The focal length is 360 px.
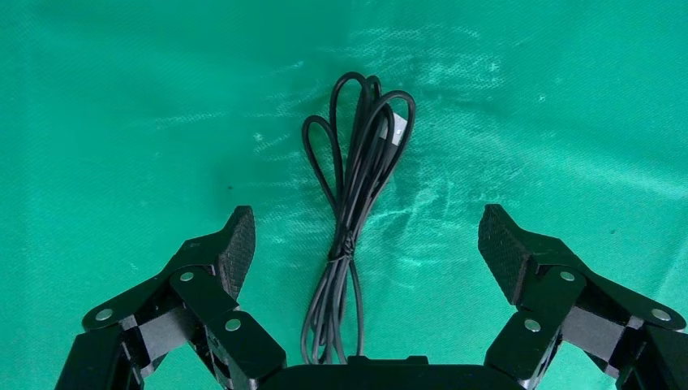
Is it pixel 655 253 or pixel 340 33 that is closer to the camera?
pixel 340 33

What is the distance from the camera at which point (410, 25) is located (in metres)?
0.170

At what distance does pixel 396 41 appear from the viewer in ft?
0.563

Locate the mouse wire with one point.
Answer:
(353, 219)

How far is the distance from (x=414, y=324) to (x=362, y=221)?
8.0 cm

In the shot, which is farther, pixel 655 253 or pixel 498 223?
pixel 655 253

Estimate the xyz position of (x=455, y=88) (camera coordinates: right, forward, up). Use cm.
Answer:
(5.6, 18.1, 5.6)

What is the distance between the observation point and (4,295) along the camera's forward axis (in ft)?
0.602

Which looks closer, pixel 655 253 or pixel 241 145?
pixel 241 145

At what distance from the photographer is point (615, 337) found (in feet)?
0.308

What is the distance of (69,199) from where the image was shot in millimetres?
174

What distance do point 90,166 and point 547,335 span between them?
199mm

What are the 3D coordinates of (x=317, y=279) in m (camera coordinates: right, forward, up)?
(-0.016, 0.201, -0.046)

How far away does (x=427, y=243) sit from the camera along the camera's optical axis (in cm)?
20.3

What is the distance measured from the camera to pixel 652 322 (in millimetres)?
86

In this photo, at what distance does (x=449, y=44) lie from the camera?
175mm

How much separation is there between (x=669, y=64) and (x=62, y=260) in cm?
34.0
